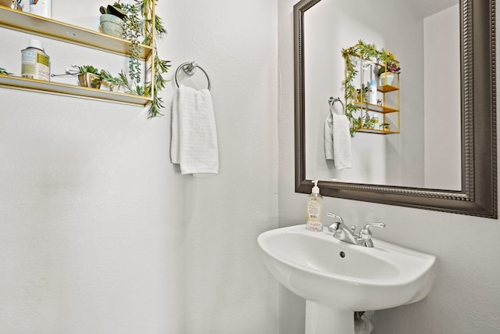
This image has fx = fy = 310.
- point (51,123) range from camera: 1.03 m.
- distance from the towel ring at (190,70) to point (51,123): 0.55 m.
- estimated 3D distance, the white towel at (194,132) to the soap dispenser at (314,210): 0.56 m.
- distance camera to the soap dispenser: 1.21 m.
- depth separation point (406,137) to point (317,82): 0.32 m.
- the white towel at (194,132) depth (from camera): 1.23 m.
